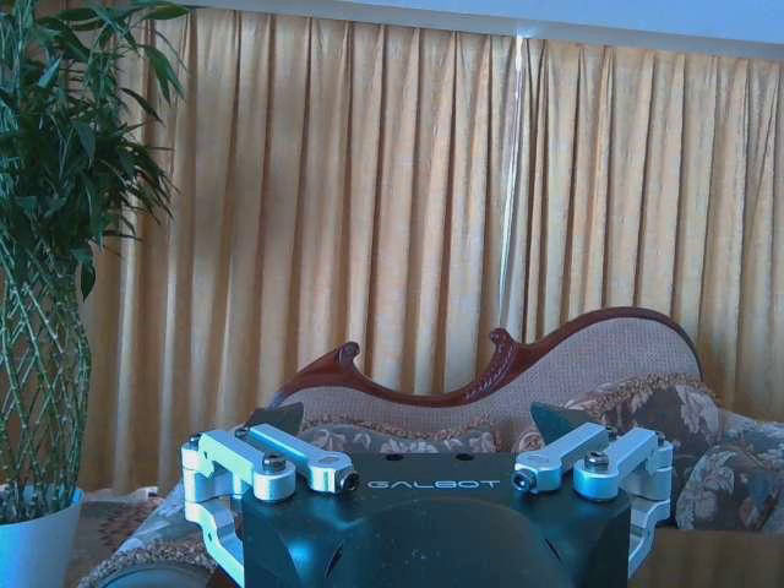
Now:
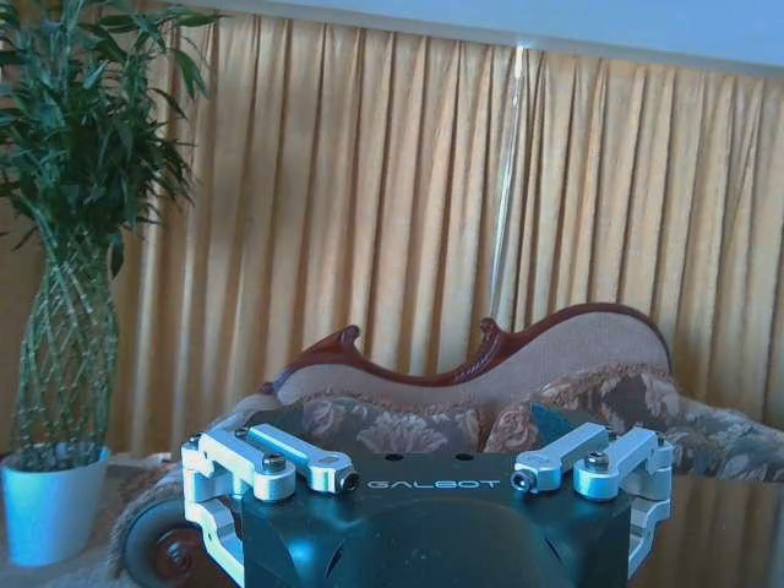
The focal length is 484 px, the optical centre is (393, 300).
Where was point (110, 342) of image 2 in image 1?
[81, 371]
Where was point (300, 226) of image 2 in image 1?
[291, 235]
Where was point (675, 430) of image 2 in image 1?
[719, 449]
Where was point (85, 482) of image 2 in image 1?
[55, 528]
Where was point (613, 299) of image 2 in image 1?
[630, 302]
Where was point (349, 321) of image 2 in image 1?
[347, 338]
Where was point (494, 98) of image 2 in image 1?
[494, 92]
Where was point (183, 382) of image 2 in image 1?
[168, 410]
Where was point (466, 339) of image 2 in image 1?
[474, 353]
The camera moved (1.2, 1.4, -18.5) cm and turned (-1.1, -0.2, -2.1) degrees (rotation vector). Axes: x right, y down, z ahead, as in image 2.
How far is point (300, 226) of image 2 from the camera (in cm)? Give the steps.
In image 1: (291, 235)
Lens distortion: small
Without the rotation = (291, 235) rotated by (1.1, 0.2, 2.1) degrees = (295, 222)
Disparity in x = 295 - 300 = -5 px, too small to triangulate
Depth by eye: about 246.0 cm
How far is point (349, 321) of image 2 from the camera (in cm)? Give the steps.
In image 1: (347, 338)
Lens distortion: small
Without the rotation = (347, 338) rotated by (1.1, 0.2, 2.1) degrees = (348, 327)
Disparity in y = 327 - 321 = 6 px, too small to triangulate
Depth by eye: about 248.8 cm
